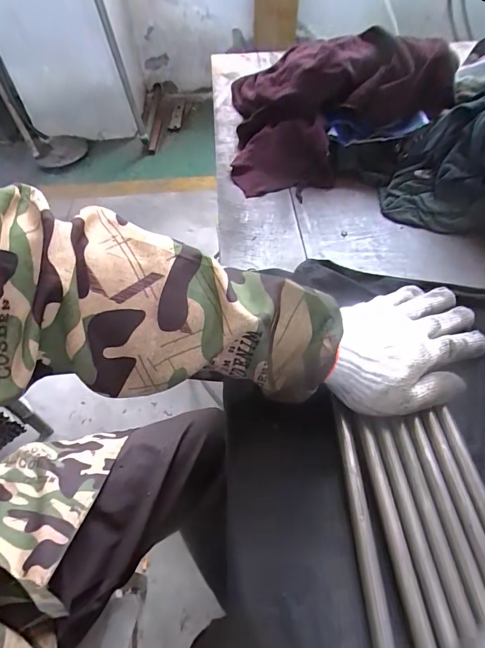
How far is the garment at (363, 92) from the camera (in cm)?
56.5
